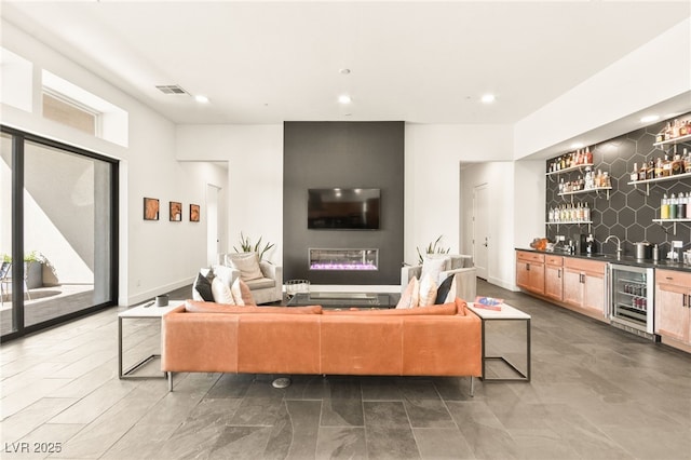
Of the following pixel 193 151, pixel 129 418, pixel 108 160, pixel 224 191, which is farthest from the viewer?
pixel 224 191

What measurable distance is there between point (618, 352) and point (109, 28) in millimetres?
6274

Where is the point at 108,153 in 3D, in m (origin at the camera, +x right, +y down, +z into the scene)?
(-3.49, -1.12, 4.78)

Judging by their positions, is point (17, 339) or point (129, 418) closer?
point (129, 418)

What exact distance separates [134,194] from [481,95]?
18.9 ft

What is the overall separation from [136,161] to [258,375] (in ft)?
14.5

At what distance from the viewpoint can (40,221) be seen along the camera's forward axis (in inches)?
164

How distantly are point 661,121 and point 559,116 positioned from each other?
1.23 metres

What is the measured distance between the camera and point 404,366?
234cm

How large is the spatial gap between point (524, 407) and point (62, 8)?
17.3ft

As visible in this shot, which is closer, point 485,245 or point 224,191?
point 485,245

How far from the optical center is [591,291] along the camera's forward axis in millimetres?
4516

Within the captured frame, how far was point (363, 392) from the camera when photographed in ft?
8.28

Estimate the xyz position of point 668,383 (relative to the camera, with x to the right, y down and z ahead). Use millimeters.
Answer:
(2675, 1273, 2684)

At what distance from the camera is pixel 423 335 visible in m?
2.33

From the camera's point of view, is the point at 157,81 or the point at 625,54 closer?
the point at 625,54

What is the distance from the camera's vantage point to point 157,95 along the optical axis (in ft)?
16.8

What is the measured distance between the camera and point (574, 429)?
2.08m

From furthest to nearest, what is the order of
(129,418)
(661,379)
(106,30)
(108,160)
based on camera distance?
(108,160), (106,30), (661,379), (129,418)

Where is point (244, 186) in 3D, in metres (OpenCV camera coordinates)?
(-2.05, -0.89, 6.60)

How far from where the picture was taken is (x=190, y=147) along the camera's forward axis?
6609 mm

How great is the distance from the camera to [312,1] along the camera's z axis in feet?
9.74

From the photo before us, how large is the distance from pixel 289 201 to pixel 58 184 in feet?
11.2
